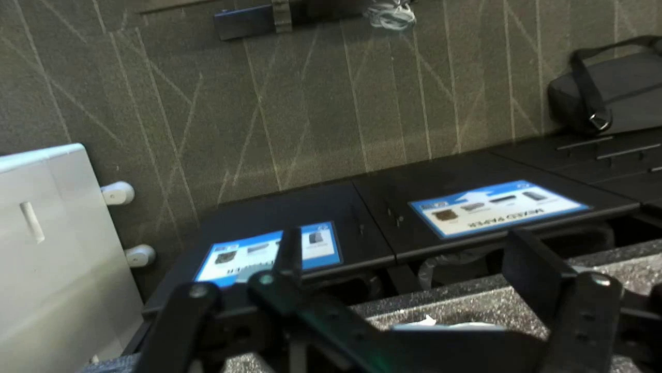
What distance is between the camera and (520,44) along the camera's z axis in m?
1.24

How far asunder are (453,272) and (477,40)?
86.1 centimetres

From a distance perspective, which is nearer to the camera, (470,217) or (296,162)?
(470,217)

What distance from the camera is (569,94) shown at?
46.82 inches

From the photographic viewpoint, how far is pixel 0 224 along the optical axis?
0.81 meters

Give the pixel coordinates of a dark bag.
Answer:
(631, 96)

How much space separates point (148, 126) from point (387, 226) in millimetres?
871

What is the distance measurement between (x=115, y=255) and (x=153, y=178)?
27.1 cm

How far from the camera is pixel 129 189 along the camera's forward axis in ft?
4.12

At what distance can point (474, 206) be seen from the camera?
2.647 ft

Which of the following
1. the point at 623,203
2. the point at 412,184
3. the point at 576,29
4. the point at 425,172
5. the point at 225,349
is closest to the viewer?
the point at 225,349

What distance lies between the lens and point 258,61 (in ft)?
3.92

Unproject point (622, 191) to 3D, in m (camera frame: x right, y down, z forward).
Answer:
(0.560, 0.005, 0.733)

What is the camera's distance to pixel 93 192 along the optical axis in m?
1.18

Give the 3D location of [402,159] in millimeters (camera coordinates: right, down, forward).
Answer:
(243, -103, 1325)

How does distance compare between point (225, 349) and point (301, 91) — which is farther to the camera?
point (301, 91)

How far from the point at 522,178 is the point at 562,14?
0.68 m

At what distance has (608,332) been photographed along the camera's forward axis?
0.09 m

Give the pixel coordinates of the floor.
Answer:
(311, 93)
